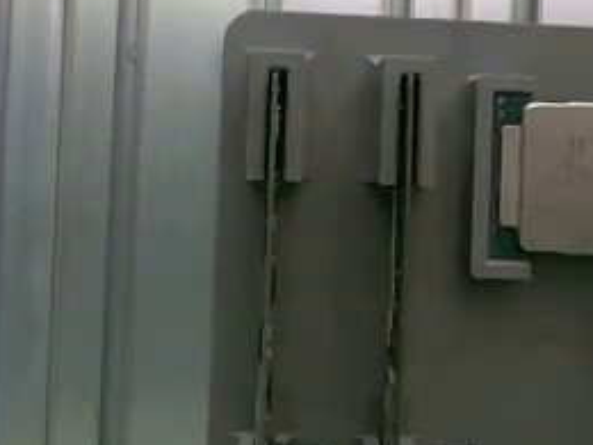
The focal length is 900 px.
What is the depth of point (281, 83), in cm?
24.6
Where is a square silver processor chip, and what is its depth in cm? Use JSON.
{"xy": [582, 151], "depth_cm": 25.6}
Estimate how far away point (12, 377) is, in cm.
26.0
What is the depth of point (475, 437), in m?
0.265
